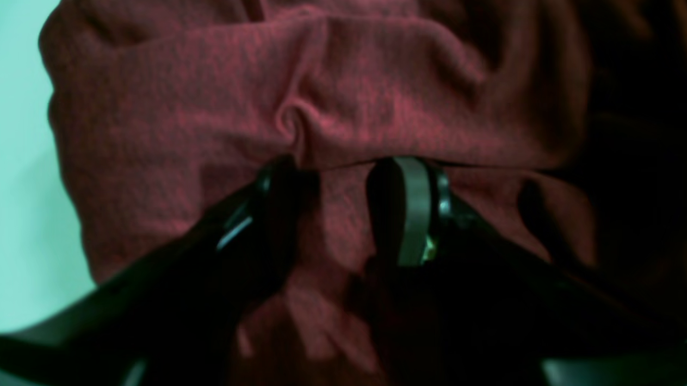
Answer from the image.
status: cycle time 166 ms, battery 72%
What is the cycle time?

166 ms

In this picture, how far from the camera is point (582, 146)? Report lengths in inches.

4.4

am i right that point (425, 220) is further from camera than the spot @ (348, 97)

No.

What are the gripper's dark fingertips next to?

The gripper's dark fingertips are next to the folded cloth.

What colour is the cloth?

Dark red or maroon

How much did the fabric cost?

Can't tell from the photo

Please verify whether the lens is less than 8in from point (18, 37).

Yes.

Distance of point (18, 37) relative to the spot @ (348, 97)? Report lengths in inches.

5.5

